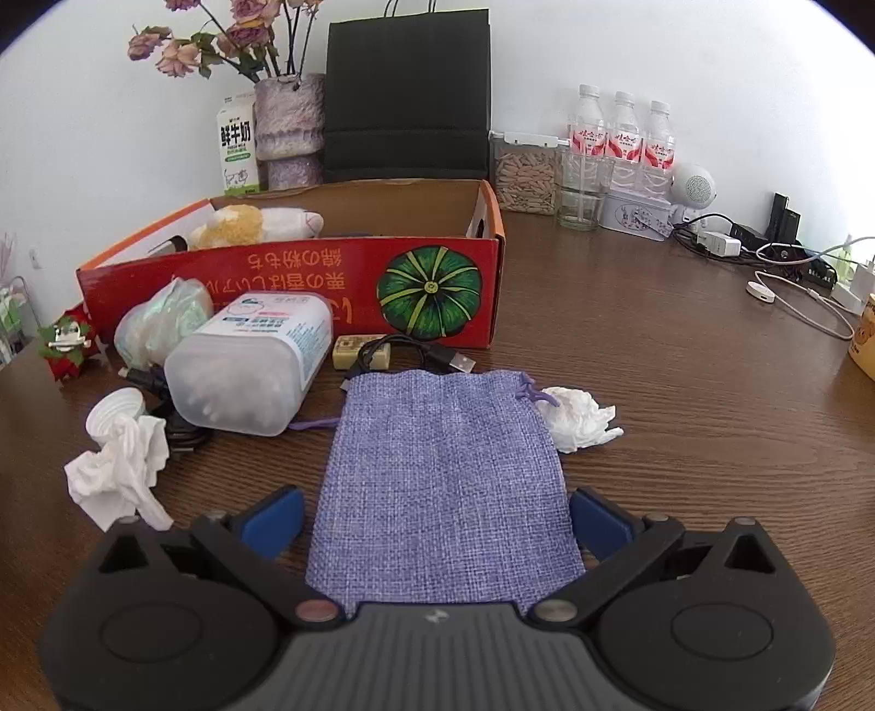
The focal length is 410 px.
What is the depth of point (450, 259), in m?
0.209
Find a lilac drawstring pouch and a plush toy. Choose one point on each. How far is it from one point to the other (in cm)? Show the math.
Lilac drawstring pouch: at (444, 502), depth ~ 14.7 cm
Plush toy: at (235, 226), depth ~ 29.1 cm
Gap across the image ~ 25.1 cm
Depth gap = 29.1 - 14.7 = 14.4 cm
Total distance = sqrt(gap across the image**2 + depth gap**2) = sqrt(25.1**2 + 14.4**2) = 28.9 cm
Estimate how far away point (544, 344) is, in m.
0.254
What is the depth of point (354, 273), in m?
0.216
